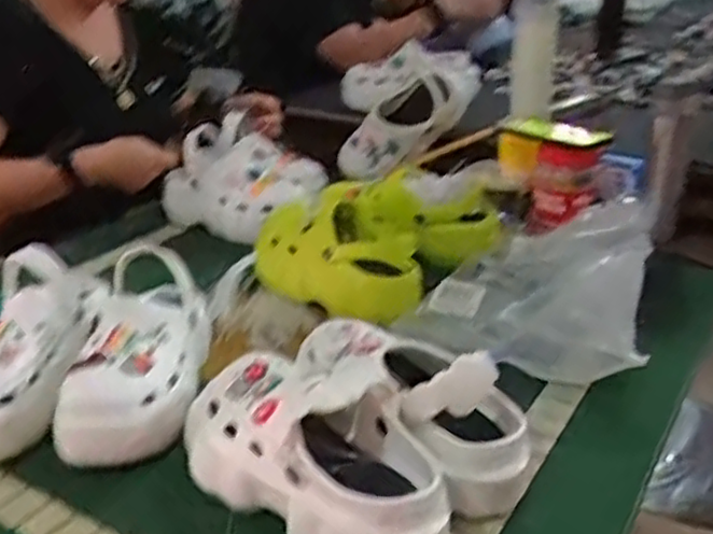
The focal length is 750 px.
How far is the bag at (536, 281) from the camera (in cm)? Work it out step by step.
Edge pixels: (391, 329), (652, 242)
Physical size ≈ 32.7 cm
Size in pixels = √((652 − 391)² + (329 − 242)²) = 275 px
Distance = focal length × physical size ÷ size in pixels = 750 × 32.7 ÷ 275 = 89.2 cm
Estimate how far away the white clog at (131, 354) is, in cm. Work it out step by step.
Edge pixels: (172, 249), (76, 467)
Physical size ≈ 23.0 cm
Size in pixels = √((172 − 76)² + (467 − 249)²) = 238 px
Distance = focal length × physical size ÷ size in pixels = 750 × 23.0 ÷ 238 = 72.5 cm
